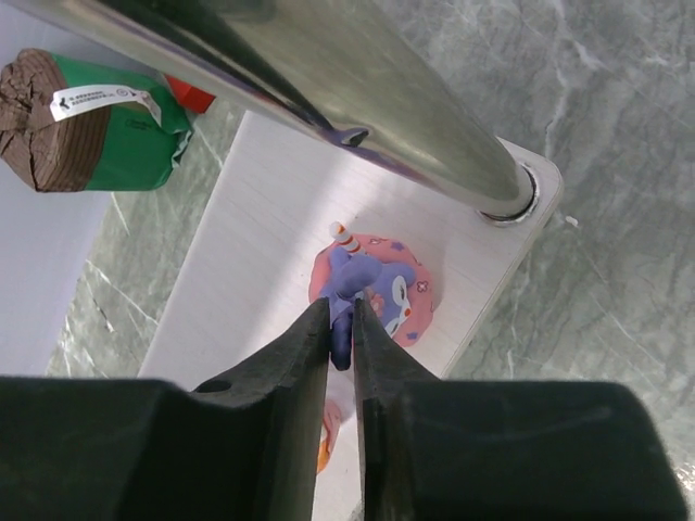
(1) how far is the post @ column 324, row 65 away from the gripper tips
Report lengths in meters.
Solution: 0.097 meters
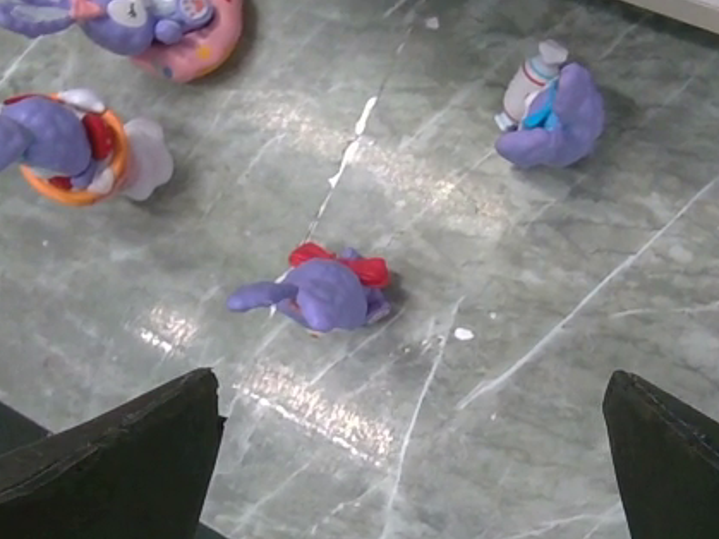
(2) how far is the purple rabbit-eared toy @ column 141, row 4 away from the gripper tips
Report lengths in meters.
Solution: 0.238 meters
